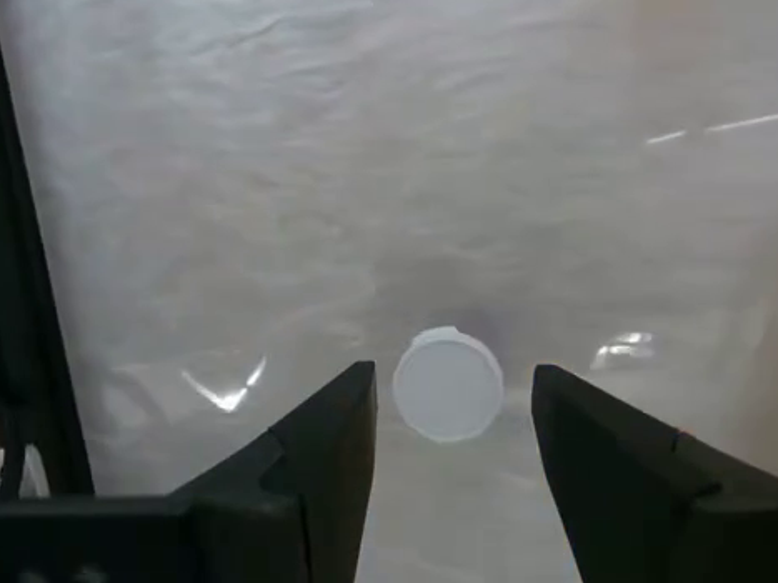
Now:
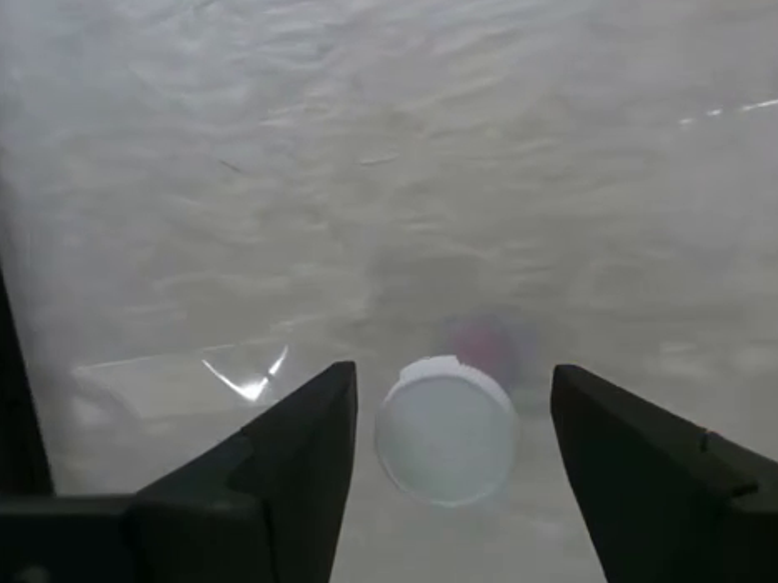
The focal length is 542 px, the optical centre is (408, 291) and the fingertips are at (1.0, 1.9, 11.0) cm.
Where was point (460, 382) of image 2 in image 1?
[459, 346]
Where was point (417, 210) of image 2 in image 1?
[414, 217]
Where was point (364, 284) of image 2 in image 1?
[369, 280]
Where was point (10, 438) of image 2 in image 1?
[52, 417]
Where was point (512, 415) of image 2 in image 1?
[499, 377]
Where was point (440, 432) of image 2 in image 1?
[442, 385]
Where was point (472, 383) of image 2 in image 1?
[469, 346]
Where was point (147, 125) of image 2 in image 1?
[182, 142]
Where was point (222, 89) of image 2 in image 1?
[250, 113]
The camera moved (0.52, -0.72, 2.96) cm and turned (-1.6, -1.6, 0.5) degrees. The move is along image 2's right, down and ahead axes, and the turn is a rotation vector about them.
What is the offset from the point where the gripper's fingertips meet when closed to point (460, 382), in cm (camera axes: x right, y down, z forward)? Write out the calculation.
In image 1: (459, 346)
Lens distortion: small
Corrected for the turn = (459, 346) rotated by (1.6, 1.6, -0.5) degrees = (475, 330)
Parallax in y = 330 - 382 = -52 px
Pixels from centre = 330 - 291 = 39 px
Depth = (focal length * move down - pixels from centre * move ahead) / parallax = (542 * (-0.72) - 39 * 2.96) / (-52) = (-390.24 - 115.44) / (-52) = -505.68 / (-52) = 9.7 cm
Right of the camera = (x - centre x) * depth / focal length = (460 - 408) * 9.7 / 542 = 0.9 cm
Down from the camera = (y - centre y) * depth / focal length = (382 - 291) * 9.7 / 542 = 1.6 cm
Offset = (right, down, depth) - fingertips = (0.9, 1.6, 9.7) - (1.0, 1.9, 11.0) = (-0.1, -0.3, -1.3) cm
Between the fingers? yes
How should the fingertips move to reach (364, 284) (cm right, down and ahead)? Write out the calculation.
In image 1: (369, 280)
Lens distortion: small
Corrected for the turn = (369, 280) rotated by (1.6, 1.6, -0.5) degrees = (384, 265)
Parallax in x = 384 - 364 = 20 px
Pixels from centre = 384 - 408 = -24 px
Depth = (focal length * move right - pixels from centre * move ahead) / parallax = (542 * 0.52 - (-24) * 2.96) / 20 = (281.84 - (-71.04)) / 20 = 352.88 / 20 = 17.6 cm
Right of the camera = (x - centre x) * depth / focal length = (364 - 408) * 17.6 / 542 = -1.4 cm
Down from the camera = (y - centre y) * depth / focal length = (284 - 291) * 17.6 / 542 = -0.2 cm
Offset = (right, down, depth) - fingertips = (-1.4, -0.2, 17.6) - (1.0, 1.9, 11.0) = (-2.4, -2.1, 6.6) cm
Between the fingers? no
